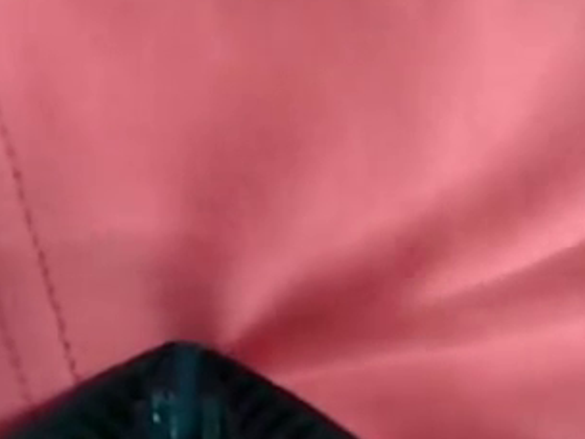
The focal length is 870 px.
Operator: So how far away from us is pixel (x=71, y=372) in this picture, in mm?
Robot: Depth: 117 millimetres.
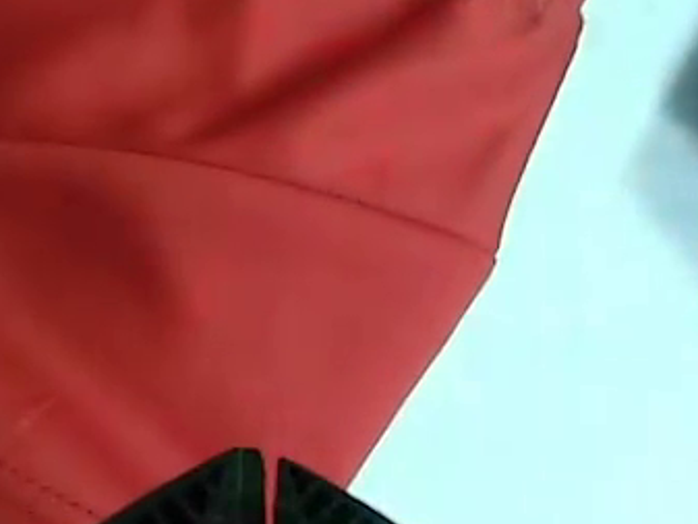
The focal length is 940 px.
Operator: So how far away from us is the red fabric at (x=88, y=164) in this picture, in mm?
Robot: Depth: 184 millimetres.
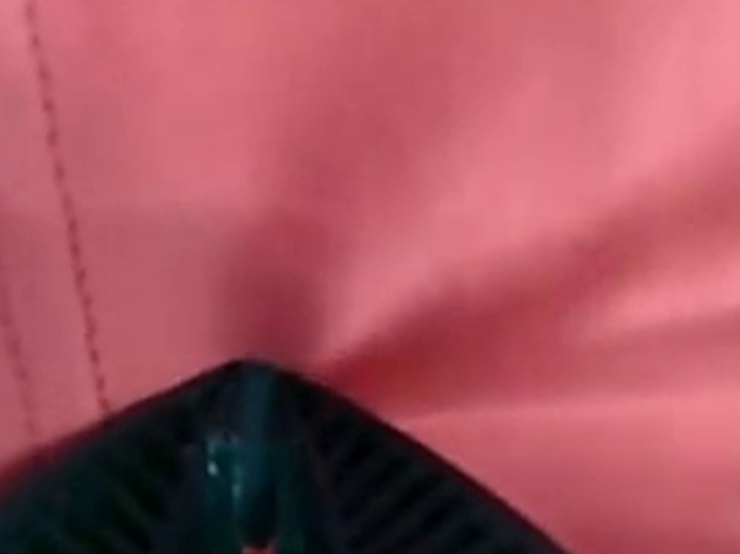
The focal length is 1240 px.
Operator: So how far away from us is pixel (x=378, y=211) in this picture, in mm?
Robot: Depth: 121 millimetres.
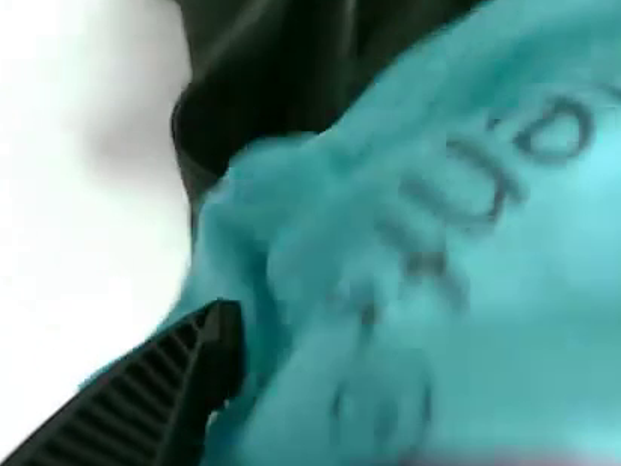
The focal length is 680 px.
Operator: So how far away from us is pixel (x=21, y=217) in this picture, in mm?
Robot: Depth: 201 millimetres.
